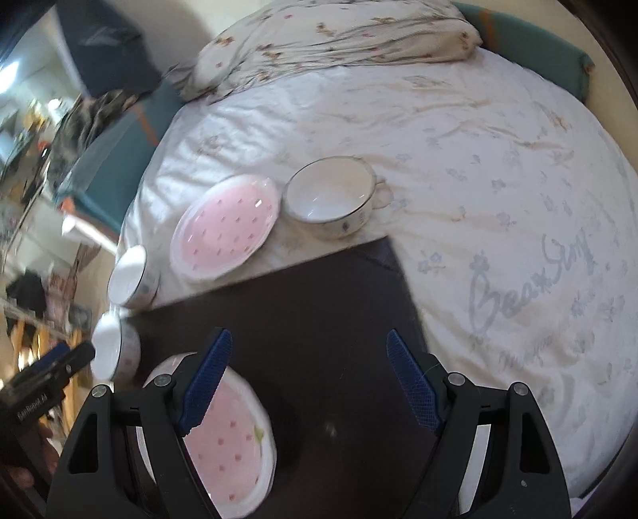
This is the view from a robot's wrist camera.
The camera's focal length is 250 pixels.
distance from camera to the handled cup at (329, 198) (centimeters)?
28.7 cm

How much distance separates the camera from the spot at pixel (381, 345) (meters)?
0.227 m

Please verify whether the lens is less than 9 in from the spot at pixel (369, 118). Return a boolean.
false

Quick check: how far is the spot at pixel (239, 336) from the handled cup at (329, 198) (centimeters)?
19.8 cm

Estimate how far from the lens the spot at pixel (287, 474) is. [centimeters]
18.4 cm

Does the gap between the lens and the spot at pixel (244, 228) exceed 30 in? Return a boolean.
false

